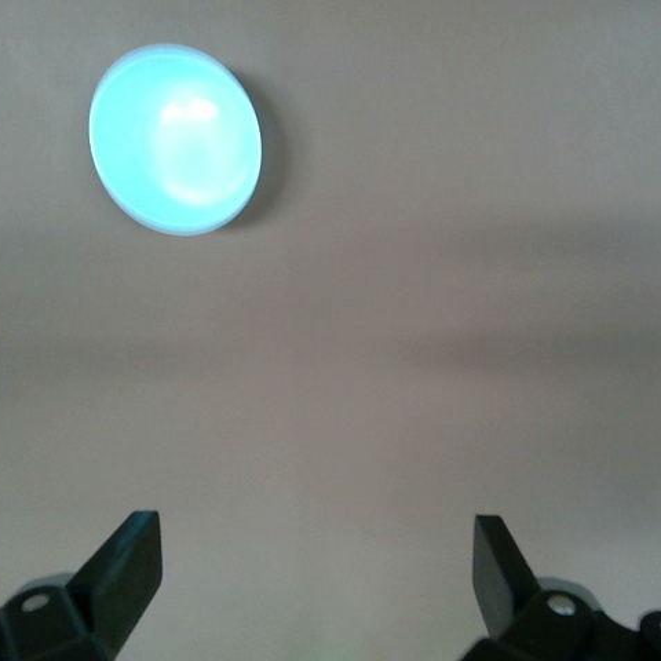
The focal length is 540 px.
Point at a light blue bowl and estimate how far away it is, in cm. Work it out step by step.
Location: (175, 124)
Opposite edges: (175, 46), (175, 233)
Apparent size = 233 − 46 = 187 px
Actual size ≈ 12.5 cm
Distance = focal length × actual size / apparent size = 540 × 12.5 / 187 = 36.1 cm
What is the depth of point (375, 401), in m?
0.480
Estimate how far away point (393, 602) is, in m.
0.563
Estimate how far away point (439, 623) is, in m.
0.572
